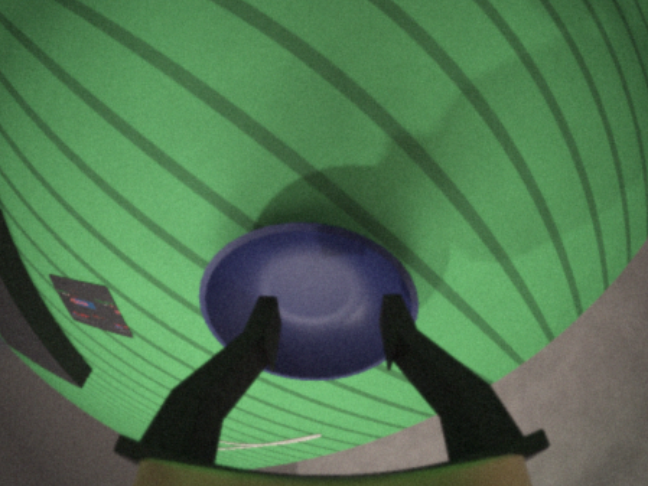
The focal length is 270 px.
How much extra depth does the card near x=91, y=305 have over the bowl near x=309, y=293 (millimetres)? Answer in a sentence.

The depth of the card near x=91, y=305 exceeds that of the bowl near x=309, y=293 by 22 mm.

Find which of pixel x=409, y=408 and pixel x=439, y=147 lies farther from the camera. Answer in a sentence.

Looking at pixel x=409, y=408 and pixel x=439, y=147, the one further back is pixel x=409, y=408.

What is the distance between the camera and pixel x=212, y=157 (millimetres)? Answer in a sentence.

The depth of pixel x=212, y=157 is 103 mm.

